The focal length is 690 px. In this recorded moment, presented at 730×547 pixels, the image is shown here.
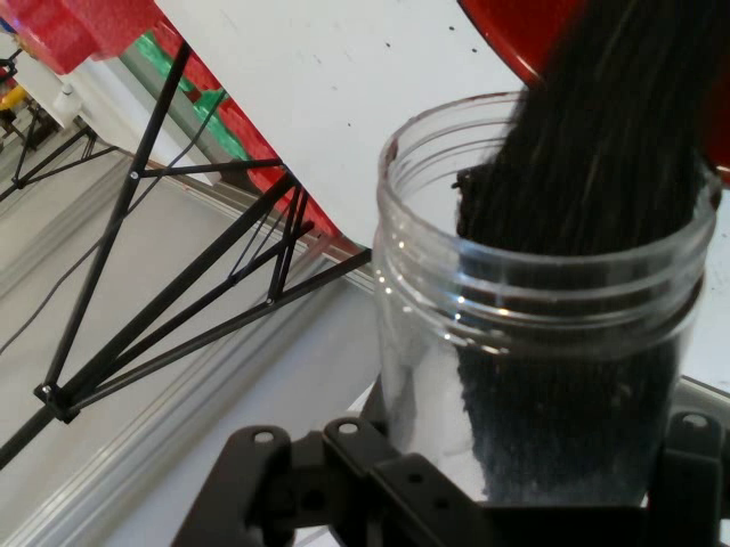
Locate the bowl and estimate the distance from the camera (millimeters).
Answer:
(513, 34), 212 millimeters

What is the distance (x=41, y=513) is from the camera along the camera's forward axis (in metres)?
1.014

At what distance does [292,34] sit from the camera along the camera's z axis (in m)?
0.490

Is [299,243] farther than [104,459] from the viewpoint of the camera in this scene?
Yes

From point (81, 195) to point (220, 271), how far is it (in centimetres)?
143.6

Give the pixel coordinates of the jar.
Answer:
(435, 376)

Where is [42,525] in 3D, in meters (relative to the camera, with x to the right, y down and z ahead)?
(-0.466, 0.366, 1.008)

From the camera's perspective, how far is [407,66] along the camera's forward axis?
401mm

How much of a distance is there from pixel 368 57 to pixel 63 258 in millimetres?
2142

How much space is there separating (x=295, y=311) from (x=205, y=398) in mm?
197

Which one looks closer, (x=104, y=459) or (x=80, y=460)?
(x=104, y=459)

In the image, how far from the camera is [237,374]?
1.097 meters

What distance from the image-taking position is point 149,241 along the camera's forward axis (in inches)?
75.47

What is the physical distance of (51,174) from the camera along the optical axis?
116.66 inches

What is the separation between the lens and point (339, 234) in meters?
1.123

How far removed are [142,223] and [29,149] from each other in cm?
137.0

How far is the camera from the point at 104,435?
1160 mm

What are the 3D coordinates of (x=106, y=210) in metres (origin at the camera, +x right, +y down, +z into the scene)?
(-0.889, -0.220, 2.390)

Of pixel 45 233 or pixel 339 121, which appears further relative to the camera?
pixel 45 233
